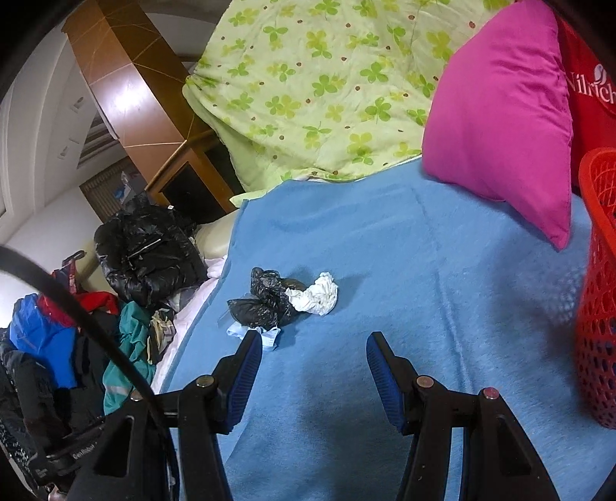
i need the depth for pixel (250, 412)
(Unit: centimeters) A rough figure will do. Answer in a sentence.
As far as I can tell, pixel (250, 412) is 23cm from the camera.
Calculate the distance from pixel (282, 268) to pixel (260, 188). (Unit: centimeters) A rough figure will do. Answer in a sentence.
Pixel (260, 188) lies at a distance from pixel (282, 268) of about 69cm.
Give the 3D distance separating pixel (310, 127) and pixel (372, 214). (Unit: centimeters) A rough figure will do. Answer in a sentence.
Taking depth into account, pixel (310, 127) and pixel (372, 214) are 55cm apart.
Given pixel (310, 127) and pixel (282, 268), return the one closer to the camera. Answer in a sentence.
Depth-wise, of pixel (310, 127) and pixel (282, 268), the nearer is pixel (282, 268).
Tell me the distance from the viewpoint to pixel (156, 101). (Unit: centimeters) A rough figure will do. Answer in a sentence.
Pixel (156, 101) is at a depth of 74cm.
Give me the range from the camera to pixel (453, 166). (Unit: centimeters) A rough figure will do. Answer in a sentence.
Relative to the camera, pixel (453, 166) sits at a depth of 33cm.
